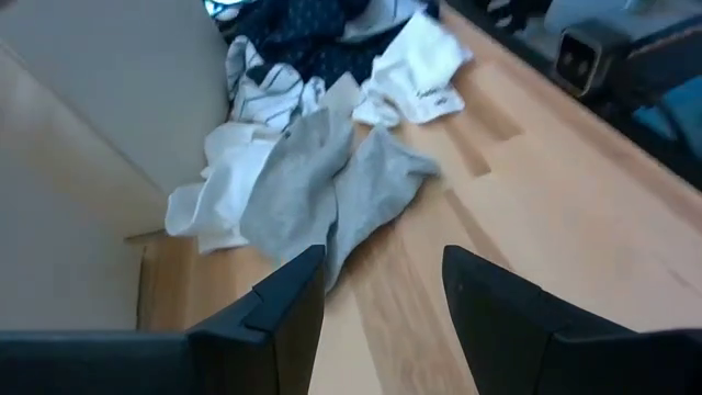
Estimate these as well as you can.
**The spot at (354,270) is how far from the camera? Report lengths in cm.**
25.8 centimetres.

**I'd like the distance from the camera to the spot at (126,227). Report lengths in cm.**
32.5 centimetres.

**How much further from the lens than the spot at (69,268) is the spot at (570,137)? Report lengths in cm.**
3.9 centimetres.

**How far does the camera sit from the spot at (49,32)? Report lengths in cm.**
22.7 centimetres.

